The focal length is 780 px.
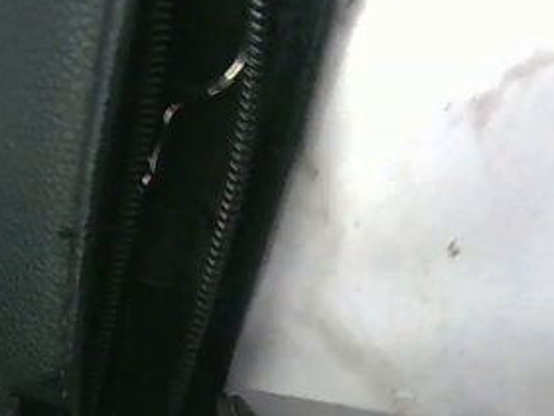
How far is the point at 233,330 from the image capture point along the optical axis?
0.453 ft

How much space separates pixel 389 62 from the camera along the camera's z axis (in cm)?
12.6

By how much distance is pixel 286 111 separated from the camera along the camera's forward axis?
0.418 feet

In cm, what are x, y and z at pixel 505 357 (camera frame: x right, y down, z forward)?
(3.5, 2.3, 12.3)

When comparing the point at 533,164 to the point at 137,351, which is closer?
the point at 533,164

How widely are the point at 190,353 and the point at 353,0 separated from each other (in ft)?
0.209

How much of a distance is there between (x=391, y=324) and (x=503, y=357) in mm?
18

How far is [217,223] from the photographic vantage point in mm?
129

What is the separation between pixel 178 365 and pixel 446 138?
2.31 inches

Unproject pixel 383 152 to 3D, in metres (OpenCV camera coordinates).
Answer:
(0.016, -0.008, 0.128)

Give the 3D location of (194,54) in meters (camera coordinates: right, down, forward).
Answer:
(-0.013, -0.024, 0.126)

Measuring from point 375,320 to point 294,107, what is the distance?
1.48 inches

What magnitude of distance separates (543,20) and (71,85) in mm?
68

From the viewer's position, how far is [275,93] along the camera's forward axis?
0.126m

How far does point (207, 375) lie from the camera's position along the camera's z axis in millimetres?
140

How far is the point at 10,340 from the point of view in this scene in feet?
0.453

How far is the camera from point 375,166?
12.9cm

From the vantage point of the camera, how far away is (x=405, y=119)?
0.126 m

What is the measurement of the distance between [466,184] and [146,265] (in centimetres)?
5.4
